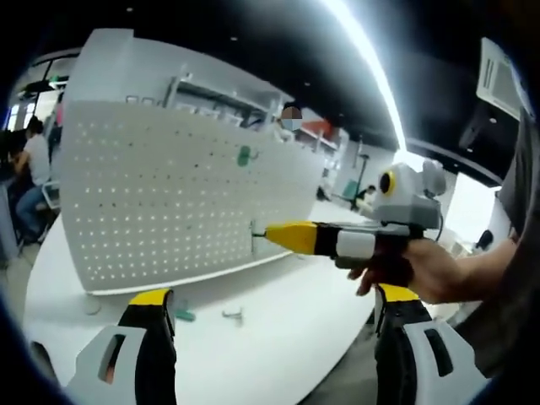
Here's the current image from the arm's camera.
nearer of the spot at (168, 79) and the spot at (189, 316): the spot at (189, 316)
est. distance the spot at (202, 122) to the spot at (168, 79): 2657 millimeters
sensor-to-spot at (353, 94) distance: 2708 millimeters
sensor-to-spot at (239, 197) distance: 406 millimeters
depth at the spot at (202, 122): 280 millimeters
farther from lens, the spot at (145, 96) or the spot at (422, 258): the spot at (145, 96)
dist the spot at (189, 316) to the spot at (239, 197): 288 millimeters
